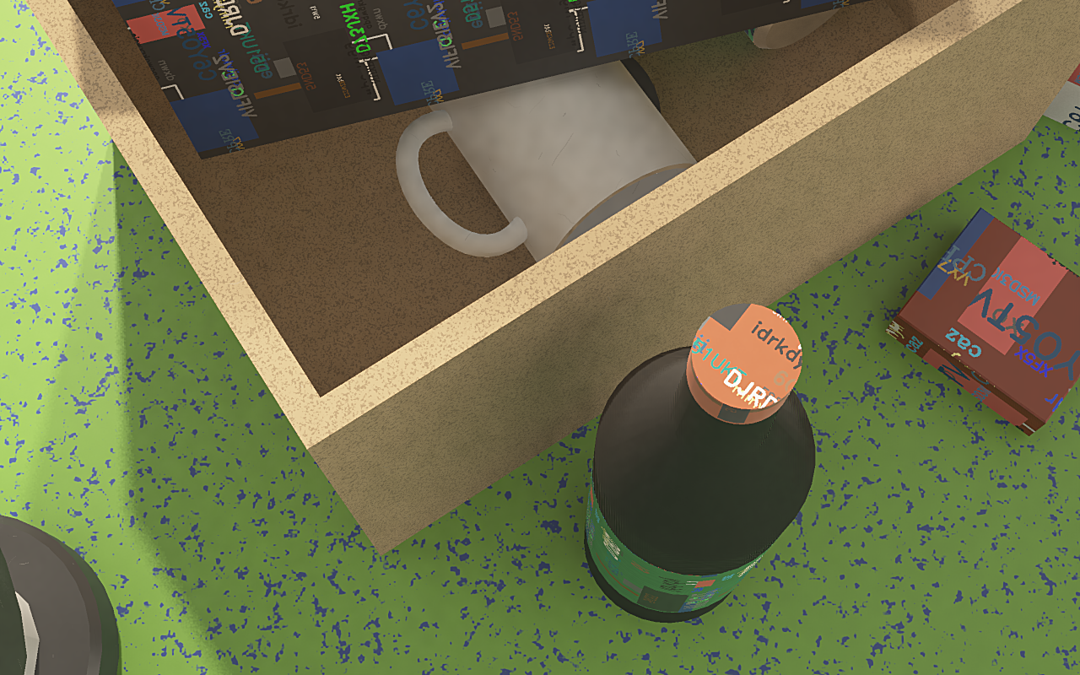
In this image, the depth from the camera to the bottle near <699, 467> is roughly 468 mm.
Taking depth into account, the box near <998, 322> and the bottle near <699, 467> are 286 mm apart.
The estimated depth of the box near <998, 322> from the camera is 697 mm.
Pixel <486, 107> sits 649 mm from the camera.
